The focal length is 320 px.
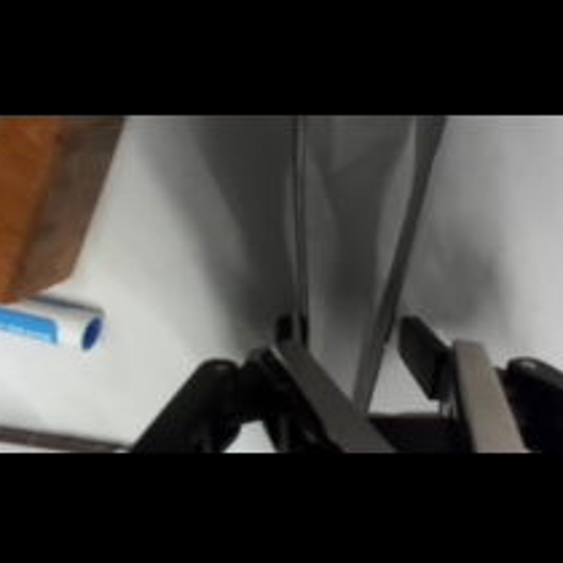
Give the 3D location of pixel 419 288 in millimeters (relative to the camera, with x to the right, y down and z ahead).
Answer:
(65, 3, 152)

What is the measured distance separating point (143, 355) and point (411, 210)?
0.148m

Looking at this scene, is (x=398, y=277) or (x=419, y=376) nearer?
(x=419, y=376)

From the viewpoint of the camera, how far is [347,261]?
5.92 inches

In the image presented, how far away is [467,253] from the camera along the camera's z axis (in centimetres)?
14.7

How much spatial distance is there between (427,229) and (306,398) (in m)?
0.100

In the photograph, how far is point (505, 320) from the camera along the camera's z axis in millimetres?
154

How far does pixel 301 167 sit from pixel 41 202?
0.098 metres

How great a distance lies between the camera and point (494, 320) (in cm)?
15.4

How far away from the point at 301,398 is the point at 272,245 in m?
0.080

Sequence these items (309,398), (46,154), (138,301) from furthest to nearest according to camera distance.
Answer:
(138,301), (46,154), (309,398)

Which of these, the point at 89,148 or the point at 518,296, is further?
the point at 518,296

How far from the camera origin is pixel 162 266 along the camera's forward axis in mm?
154

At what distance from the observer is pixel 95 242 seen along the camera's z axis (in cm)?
15.2

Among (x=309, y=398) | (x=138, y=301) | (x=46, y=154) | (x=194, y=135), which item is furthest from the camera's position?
(x=138, y=301)

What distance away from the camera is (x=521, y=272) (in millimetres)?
148

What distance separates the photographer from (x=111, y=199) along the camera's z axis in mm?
147

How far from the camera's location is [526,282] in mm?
149

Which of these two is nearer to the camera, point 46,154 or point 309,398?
point 309,398

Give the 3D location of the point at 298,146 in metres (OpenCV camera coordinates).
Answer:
(0.007, -0.057, 0.138)

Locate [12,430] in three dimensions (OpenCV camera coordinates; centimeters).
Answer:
(-15.1, 8.4, 18.2)

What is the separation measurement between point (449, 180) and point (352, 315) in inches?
2.86

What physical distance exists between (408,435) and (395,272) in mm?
84
